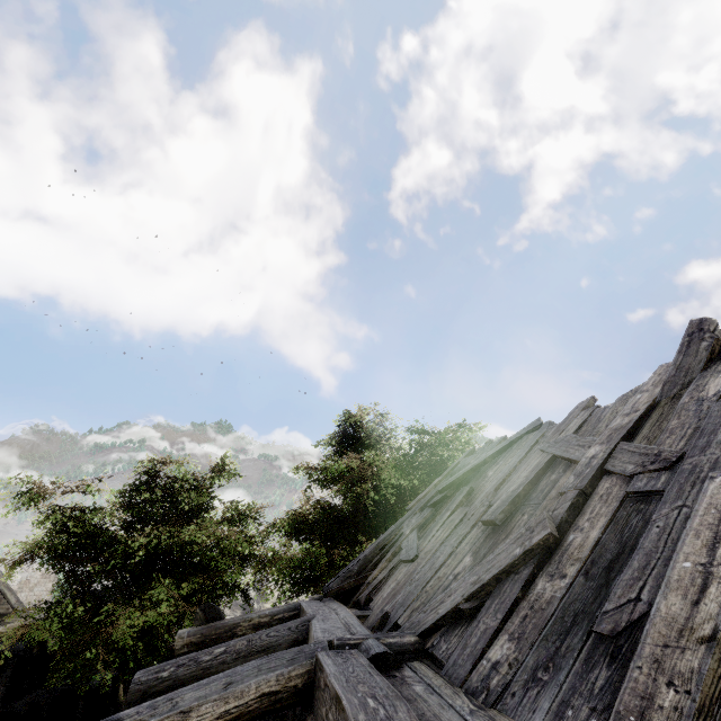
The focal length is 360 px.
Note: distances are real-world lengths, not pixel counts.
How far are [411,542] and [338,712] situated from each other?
4.32 m

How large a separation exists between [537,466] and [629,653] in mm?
3107

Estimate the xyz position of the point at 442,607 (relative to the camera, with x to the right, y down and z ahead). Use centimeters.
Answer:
(84, 254, 371)

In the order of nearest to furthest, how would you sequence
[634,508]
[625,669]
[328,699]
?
[625,669], [328,699], [634,508]

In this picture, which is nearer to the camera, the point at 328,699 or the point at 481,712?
the point at 481,712

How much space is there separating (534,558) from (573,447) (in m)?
1.86

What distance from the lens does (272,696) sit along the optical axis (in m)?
3.20

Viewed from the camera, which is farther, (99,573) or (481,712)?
(99,573)

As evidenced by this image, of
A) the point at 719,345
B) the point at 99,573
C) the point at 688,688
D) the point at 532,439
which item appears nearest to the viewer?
the point at 688,688

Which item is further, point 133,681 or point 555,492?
point 133,681

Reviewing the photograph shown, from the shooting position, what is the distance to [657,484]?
9.58 ft

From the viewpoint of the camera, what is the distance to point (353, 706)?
2229mm

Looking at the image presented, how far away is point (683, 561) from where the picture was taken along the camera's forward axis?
2.09 meters

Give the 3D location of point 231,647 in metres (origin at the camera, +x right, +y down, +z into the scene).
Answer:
(-1.82, 4.04, 5.09)

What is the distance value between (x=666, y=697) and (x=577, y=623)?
32.2 inches

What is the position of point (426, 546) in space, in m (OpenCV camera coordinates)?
(1.06, 2.99, 5.79)

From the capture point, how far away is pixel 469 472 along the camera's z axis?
24.2ft

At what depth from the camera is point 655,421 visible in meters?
3.80

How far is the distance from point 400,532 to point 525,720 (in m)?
6.06

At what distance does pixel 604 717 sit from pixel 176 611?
12.4 m

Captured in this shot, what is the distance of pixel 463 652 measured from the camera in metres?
3.00

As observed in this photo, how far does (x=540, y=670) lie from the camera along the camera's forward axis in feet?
7.65

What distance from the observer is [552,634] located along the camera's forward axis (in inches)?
98.3
